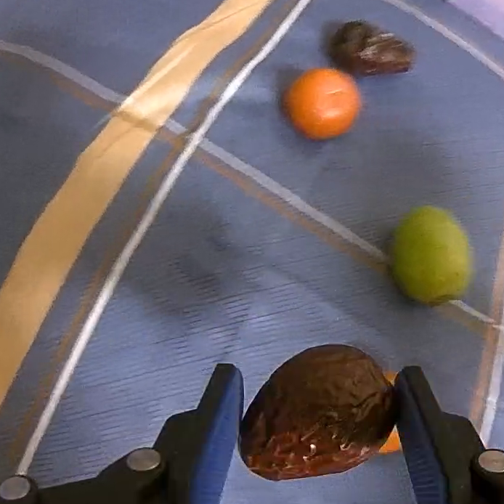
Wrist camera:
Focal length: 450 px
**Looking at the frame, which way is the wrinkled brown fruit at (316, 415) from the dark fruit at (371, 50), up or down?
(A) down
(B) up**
A

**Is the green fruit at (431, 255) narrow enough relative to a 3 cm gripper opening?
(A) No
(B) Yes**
A

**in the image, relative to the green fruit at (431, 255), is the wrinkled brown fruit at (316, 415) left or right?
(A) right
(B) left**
B

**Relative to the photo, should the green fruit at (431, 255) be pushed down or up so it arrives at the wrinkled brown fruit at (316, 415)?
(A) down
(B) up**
A

